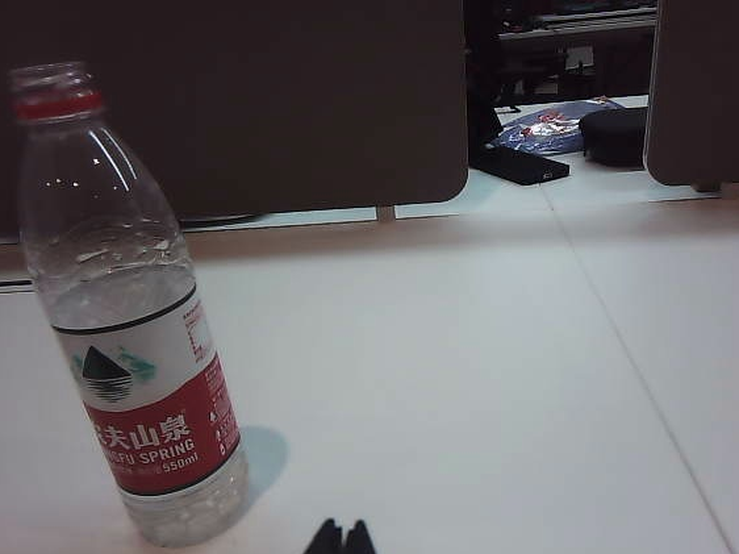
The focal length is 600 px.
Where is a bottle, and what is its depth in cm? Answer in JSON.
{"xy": [126, 308], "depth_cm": 24.3}
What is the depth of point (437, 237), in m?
0.661
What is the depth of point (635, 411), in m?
0.366
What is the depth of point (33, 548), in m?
0.313
